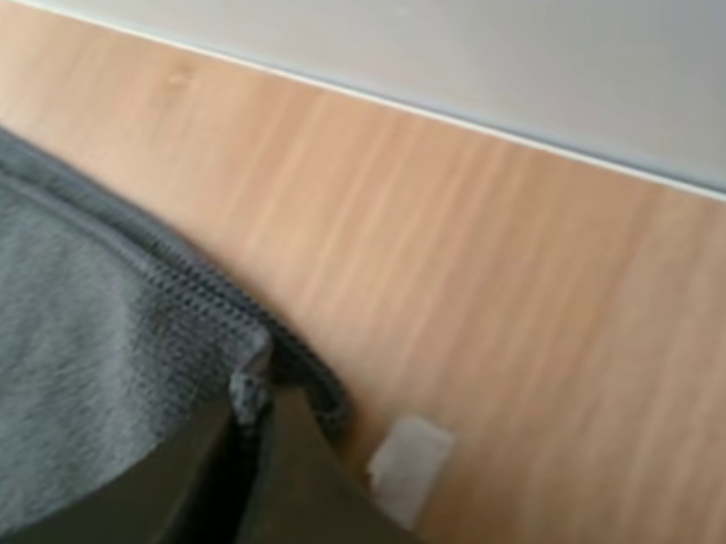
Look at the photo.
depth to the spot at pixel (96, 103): 19.1 cm
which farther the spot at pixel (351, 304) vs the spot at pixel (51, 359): the spot at pixel (51, 359)
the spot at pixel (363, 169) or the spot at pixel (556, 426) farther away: the spot at pixel (363, 169)
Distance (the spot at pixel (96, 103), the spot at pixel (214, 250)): 7.4 cm
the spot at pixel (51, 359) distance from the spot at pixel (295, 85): 9.0 cm
